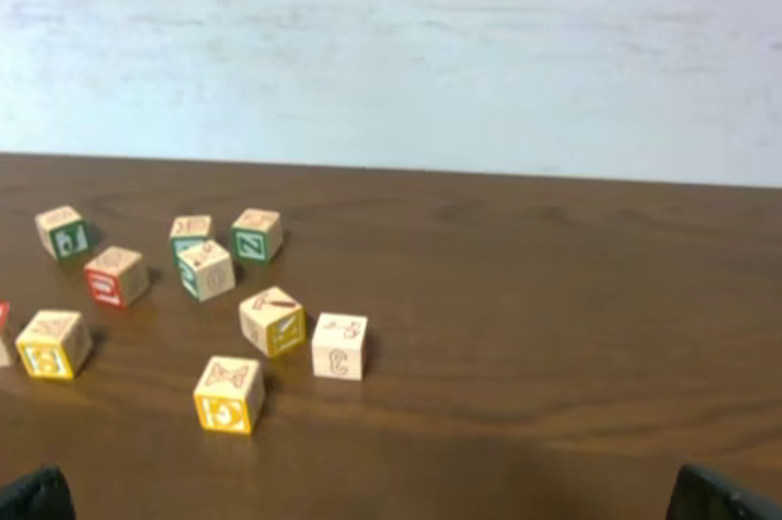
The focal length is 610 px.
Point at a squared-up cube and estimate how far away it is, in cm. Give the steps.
Position in the image: (227, 394)
Edges: (225, 432), (233, 360)
Size in the image = sqrt((233 - 225)**2 + (432 - 360)**2) = 72 px
Actual size ~ 4.1 cm
Depth = focal length * actual size / size in the image = 610 * 4.1 / 72 = 34.7 cm
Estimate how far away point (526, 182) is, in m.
0.587
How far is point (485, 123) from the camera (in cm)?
57.5
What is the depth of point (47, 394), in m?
0.368
